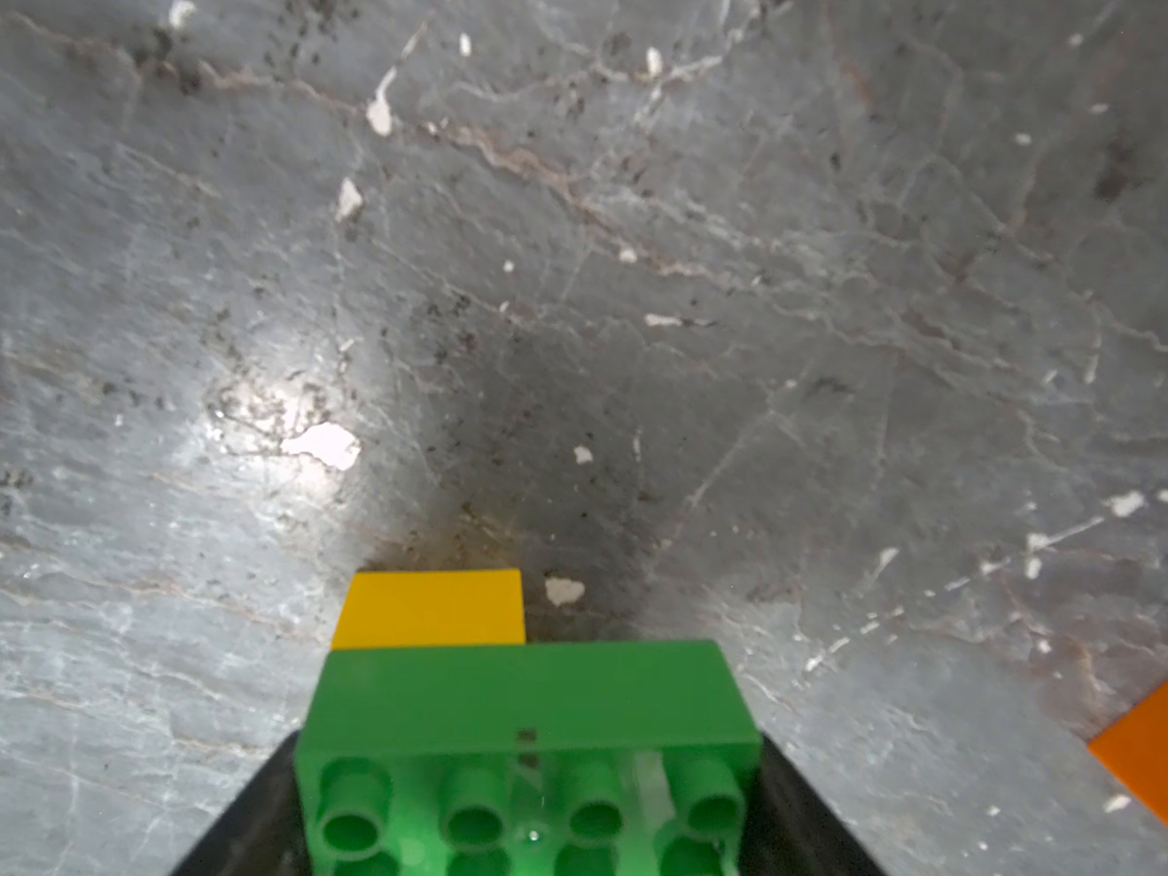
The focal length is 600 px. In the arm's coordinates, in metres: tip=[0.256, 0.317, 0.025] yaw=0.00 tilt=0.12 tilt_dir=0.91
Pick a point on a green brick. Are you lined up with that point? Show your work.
Green brick: pixel (530, 707)
Going straight down, the gripper lands at: (540, 760)
Error right in the picture ≈ -0.002 m
Error up in the picture ≈ 0.007 m
Picture right, in the arm's axes = (cos(yaw), sin(yaw)) = (cos(0.00), sin(0.00)) = (1.000, 0.000)
Picture up, in the arm's axes = (-sin(yaw), cos(yaw)) = (0.000, 1.000)
Move = error right × picture right + error up × picture up = -0.002 × (1.000, 0.000) + 0.007 × (0.000, 1.000) = (-0.002, 0.007) m
Goal = tip + move = (0.256, 0.317) + (-0.002, 0.007) = (0.254, 0.324) m
Distance to move = √((-0.002)² + 0.007²) = 0.007 m
Lined up (within 0.02 m)? 0.007 < 0.02, so yes
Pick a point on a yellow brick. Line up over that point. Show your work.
Yellow brick: pixel (429, 608)
Going straight down, the gripper lands at: (540, 760)
Error right in the picture ≈ -0.019 m
Error up in the picture ≈ 0.017 m
Picture right, in the arm's axes = (cos(yaw), sin(yaw)) = (cos(0.00), sin(0.00)) = (1.000, 0.000)
Picture up, in the arm's axes = (-sin(yaw), cos(yaw)) = (0.000, 1.000)
Move = error right × picture right + error up × picture up = -0.019 × (1.000, 0.000) + 0.017 × (0.000, 1.000) = (-0.019, 0.017) m
Goal = tip + move = (0.256, 0.317) + (-0.019, 0.017) = (0.237, 0.334) m
Distance to move = √((-0.019)² + 0.017²) = 0.025 m
Lined up to begin with (within 0.02 m)? 0.025 ≥ 0.02, so no
